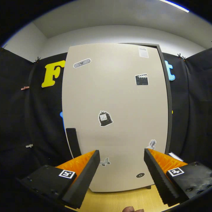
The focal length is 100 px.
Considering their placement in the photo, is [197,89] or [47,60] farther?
[47,60]

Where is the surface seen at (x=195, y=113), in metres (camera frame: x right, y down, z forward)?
(1.004, 0.094, 0.739)

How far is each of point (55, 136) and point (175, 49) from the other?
1.971 m

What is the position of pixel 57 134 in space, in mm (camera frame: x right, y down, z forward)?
(-496, 306, 834)

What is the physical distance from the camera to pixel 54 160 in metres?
0.811

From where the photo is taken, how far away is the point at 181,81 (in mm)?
851

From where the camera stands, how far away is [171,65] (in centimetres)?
86.4

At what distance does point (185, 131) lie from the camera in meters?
0.831

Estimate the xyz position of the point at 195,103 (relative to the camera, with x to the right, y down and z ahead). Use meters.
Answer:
(1.007, -0.044, 0.742)

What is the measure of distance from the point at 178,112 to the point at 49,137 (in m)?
1.421

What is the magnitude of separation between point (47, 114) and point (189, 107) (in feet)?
5.180

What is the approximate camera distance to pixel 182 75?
84.9 cm

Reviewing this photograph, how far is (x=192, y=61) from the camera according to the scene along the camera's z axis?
27.31 inches

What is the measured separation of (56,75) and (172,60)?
1.382m

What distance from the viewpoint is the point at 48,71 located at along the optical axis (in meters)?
0.915

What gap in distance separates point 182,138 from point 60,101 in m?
1.465

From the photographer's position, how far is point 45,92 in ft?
2.939

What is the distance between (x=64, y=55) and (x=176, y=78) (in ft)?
4.428

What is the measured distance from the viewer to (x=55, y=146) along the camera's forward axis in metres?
0.820
